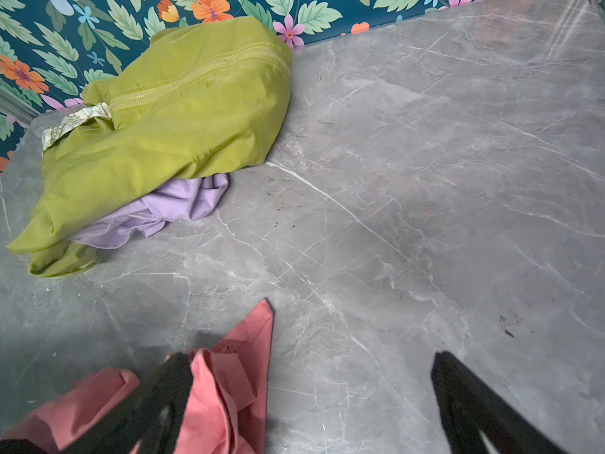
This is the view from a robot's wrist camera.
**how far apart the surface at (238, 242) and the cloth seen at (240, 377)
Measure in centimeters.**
Around 14.9 cm

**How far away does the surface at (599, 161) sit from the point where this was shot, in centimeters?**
Around 25.1 cm

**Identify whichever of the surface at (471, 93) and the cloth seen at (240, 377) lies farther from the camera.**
The surface at (471, 93)

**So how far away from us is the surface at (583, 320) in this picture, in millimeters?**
Around 212 mm

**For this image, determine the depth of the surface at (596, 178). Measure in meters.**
Around 0.247 m

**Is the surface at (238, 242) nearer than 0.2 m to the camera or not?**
No

